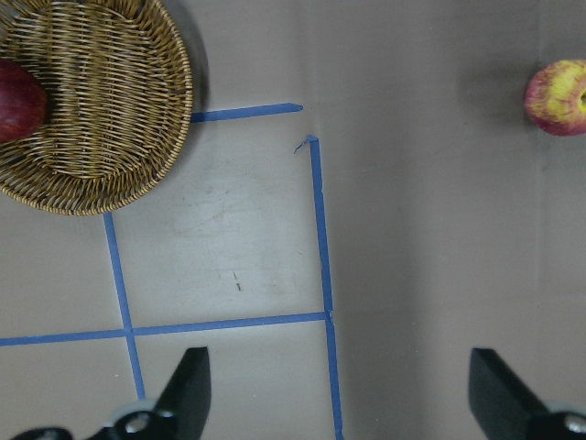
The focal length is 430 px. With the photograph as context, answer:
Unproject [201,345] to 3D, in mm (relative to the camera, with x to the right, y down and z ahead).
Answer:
(-119, 151, 513)

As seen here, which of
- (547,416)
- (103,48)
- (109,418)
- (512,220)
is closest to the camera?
(547,416)

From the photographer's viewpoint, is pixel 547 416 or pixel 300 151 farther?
pixel 300 151

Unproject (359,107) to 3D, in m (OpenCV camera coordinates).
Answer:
(0.061, -0.117, 0.447)

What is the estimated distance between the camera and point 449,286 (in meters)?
0.490

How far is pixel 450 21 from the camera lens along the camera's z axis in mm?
426

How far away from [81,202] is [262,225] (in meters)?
0.190

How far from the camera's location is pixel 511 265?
48.2 centimetres

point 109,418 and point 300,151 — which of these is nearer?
point 300,151

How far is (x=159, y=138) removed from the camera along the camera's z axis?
0.446 meters

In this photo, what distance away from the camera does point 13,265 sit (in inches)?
19.38

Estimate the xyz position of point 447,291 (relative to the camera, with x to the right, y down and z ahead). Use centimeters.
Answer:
(16.8, 8.2, 49.1)

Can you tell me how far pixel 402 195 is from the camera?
0.467 meters

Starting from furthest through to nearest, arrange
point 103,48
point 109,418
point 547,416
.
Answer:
point 109,418 → point 103,48 → point 547,416

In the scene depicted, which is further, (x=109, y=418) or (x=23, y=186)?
(x=109, y=418)

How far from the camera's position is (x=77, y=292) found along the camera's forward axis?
49.9cm

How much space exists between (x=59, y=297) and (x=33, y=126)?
0.201 m

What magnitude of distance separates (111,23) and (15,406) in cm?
47.8

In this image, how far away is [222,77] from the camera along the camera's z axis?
0.442m

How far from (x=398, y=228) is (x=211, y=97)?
0.809 feet

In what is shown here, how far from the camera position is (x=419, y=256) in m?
0.482

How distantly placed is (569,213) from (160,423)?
49.6cm

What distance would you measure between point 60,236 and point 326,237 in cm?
30.1
